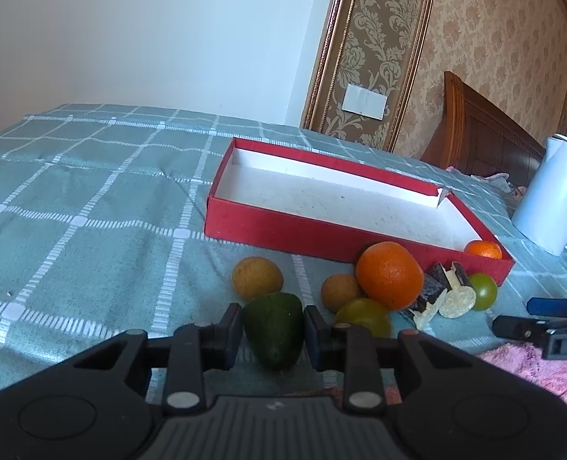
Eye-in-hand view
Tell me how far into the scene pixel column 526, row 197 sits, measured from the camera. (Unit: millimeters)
about 504 mm
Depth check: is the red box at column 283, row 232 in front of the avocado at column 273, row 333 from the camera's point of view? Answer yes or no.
no
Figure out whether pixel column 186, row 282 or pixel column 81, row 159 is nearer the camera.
pixel column 186, row 282
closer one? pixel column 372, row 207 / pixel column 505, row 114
pixel column 372, row 207
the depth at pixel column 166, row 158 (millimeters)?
about 356 mm
